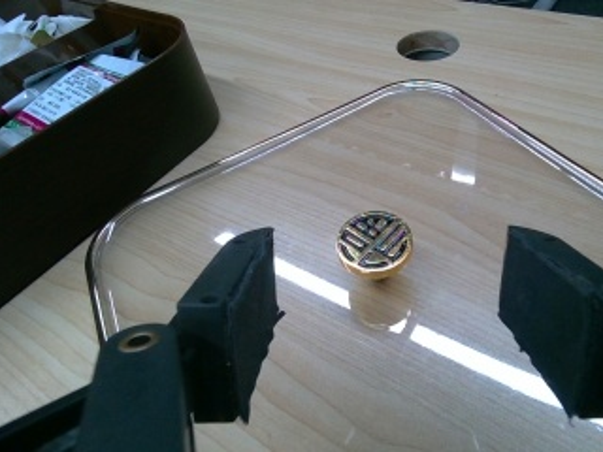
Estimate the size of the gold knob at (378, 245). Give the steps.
Actual span ~ 3.2 cm
Edges: (336, 245), (411, 245)
Span in the image = 411 - 336 = 75 px
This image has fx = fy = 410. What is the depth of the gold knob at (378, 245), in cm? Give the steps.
Depth = focal length * actual span / span in the image = 410 * 3.2 / 75 = 17.5 cm
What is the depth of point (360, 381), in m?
0.169
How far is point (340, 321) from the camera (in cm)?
18.7
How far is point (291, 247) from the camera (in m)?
0.217
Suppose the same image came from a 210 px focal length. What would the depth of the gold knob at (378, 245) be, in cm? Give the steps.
Depth = focal length * actual span / span in the image = 210 * 3.2 / 75 = 9.0 cm
